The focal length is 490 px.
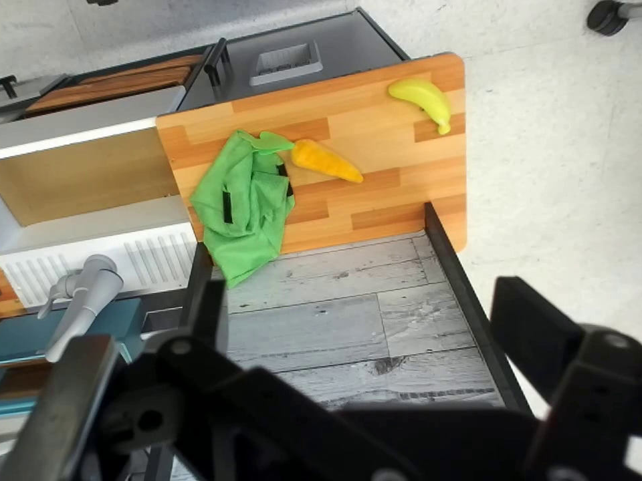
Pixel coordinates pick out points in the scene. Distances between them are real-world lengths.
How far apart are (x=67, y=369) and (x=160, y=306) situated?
0.663 meters

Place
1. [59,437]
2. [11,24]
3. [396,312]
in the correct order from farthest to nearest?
[11,24] > [396,312] > [59,437]

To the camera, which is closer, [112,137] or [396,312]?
[396,312]

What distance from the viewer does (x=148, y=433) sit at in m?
0.111

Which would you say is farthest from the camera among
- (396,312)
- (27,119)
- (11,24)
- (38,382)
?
(11,24)

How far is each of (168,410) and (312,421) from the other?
45 mm

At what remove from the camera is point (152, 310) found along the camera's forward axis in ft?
2.378

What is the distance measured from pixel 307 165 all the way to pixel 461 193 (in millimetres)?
224

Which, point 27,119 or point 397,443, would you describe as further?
point 27,119

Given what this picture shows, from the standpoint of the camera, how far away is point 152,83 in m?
0.795

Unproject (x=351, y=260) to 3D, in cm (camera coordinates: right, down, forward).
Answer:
(4.2, 2.8, 70.3)

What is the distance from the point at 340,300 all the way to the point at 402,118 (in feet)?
0.807

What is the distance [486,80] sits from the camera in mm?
1191

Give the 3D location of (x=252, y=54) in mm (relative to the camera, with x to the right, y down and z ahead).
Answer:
(-122, -330, 861)

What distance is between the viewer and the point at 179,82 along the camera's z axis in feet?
2.533

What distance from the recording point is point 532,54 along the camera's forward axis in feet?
3.826

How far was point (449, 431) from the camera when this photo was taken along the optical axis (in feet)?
0.306

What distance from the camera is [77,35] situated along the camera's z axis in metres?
1.058

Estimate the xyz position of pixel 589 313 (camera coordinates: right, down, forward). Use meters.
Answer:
(0.830, 0.228, 1.606)

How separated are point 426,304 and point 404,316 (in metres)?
0.032

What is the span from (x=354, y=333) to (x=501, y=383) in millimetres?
168

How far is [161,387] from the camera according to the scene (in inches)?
4.28

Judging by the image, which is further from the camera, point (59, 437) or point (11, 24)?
point (11, 24)
